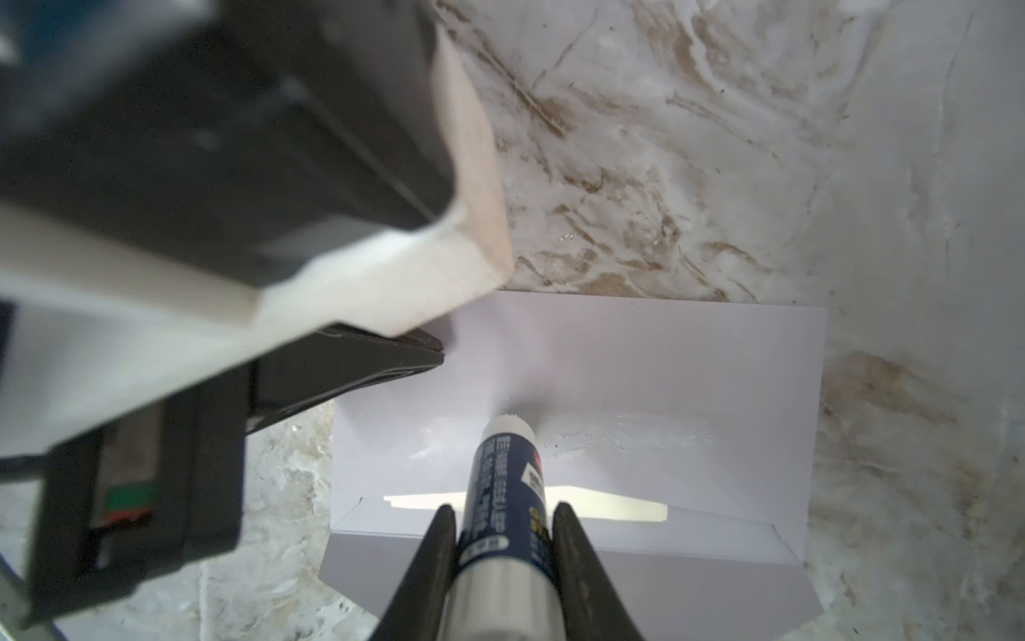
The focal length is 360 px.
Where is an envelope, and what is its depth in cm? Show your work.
Pixel: (663, 397)
Edge pixels: (332, 452), (810, 478)
Size in pixels = sqrt((810 - 332)**2 + (478 - 452)**2) = 479 px
Real size ~ 22.1 cm
Depth = focal length * real size / size in pixels = 360 * 22.1 / 479 = 16.6 cm
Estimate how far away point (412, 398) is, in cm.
16.7
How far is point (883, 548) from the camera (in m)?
0.17
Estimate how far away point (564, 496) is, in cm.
16.7
